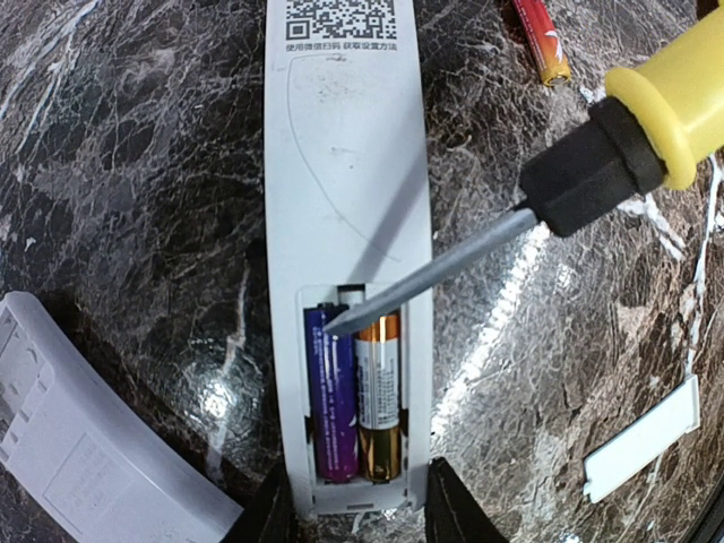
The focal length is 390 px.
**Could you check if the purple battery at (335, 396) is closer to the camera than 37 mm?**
No.

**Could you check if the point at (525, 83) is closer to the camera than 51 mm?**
No.

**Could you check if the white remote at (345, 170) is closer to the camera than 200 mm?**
Yes.

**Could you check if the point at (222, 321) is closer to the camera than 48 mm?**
No.

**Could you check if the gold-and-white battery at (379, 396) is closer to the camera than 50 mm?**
No.

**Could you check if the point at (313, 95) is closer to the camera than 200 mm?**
Yes.

